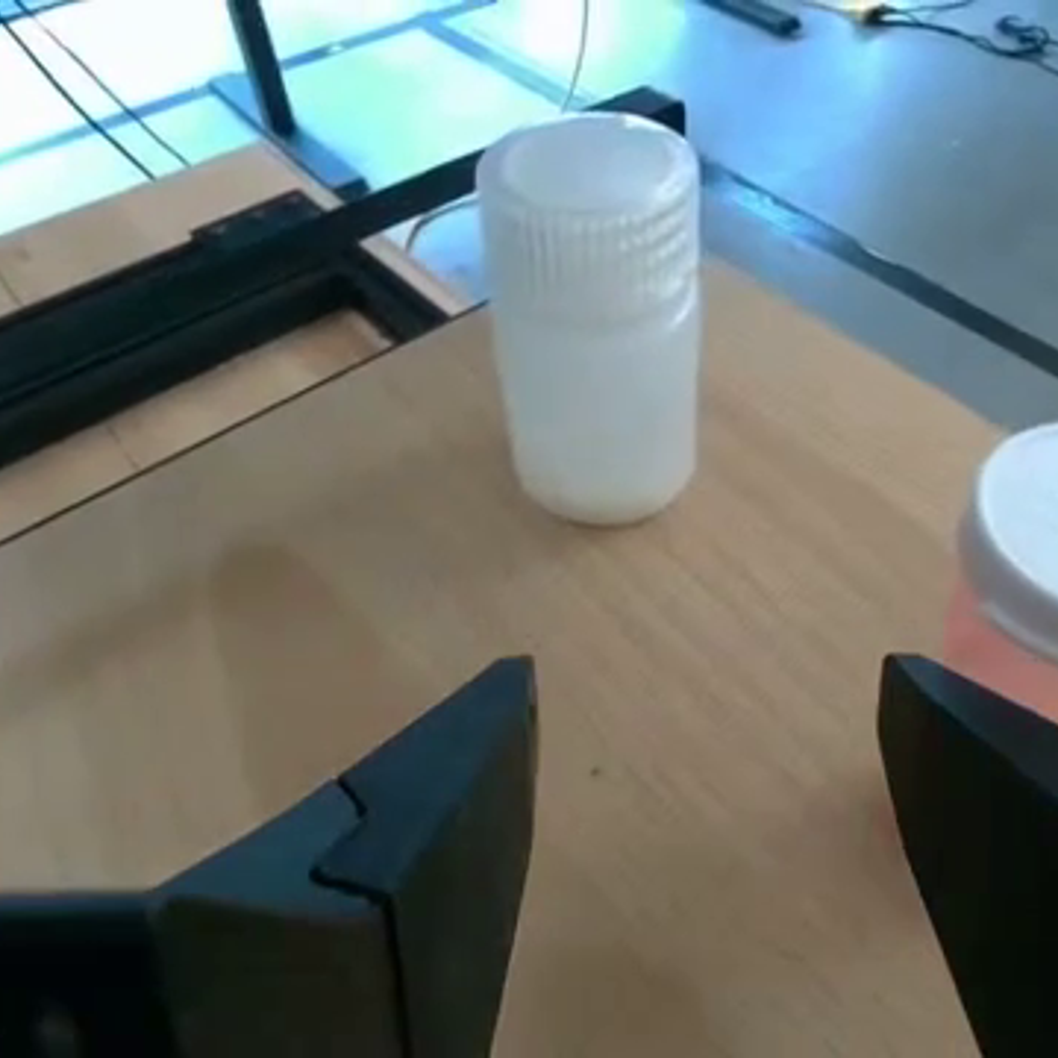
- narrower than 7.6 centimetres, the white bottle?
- yes
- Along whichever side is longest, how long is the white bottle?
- 6.6 centimetres
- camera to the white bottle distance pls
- 14.2 centimetres
